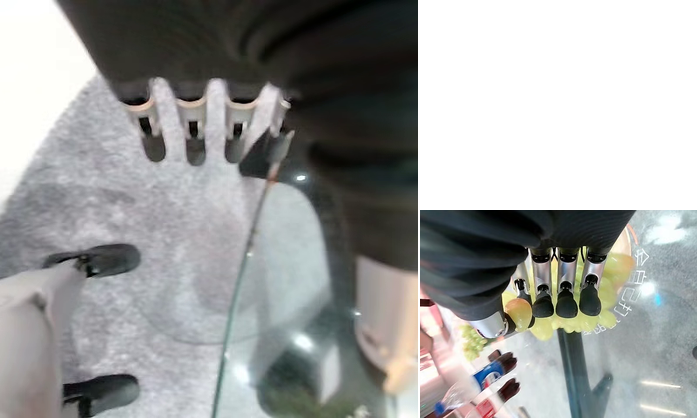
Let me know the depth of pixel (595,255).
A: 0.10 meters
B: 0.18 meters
A: 0.10 meters
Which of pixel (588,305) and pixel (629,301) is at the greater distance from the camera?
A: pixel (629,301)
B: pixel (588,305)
A: pixel (629,301)
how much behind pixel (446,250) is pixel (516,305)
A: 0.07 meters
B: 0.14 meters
A: 0.07 meters
